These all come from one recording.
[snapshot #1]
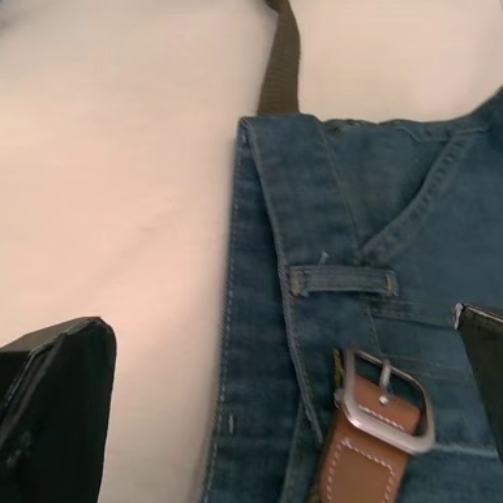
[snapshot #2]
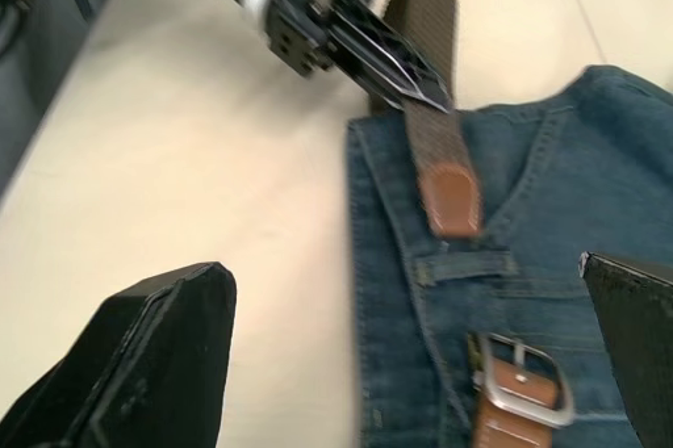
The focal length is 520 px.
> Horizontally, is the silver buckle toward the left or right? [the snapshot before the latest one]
right
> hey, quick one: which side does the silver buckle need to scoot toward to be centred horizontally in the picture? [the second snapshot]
left
